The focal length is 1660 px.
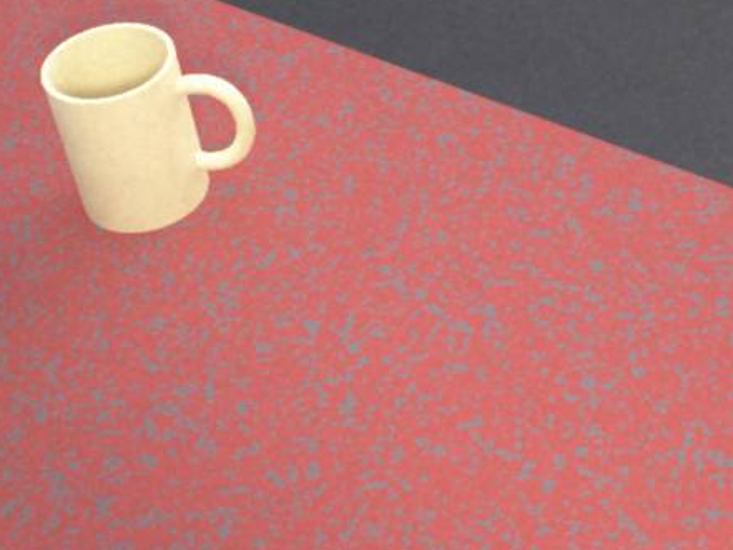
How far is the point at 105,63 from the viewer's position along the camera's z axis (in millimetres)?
927

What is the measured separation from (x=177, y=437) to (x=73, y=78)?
231 millimetres

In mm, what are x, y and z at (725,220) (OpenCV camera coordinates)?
(188, -29, 861)

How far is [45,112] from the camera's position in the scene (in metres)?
1.019

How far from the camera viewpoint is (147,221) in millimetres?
917

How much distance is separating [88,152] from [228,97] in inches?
3.15

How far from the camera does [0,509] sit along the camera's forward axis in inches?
30.85

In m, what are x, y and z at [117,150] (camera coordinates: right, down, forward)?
(-0.132, -0.066, 0.882)

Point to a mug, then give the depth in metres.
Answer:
(138, 130), 0.878 metres

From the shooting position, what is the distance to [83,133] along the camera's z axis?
0.879 metres

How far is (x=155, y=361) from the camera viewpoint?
2.766ft

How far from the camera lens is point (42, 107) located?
3.359 feet

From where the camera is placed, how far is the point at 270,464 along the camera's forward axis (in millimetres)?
780
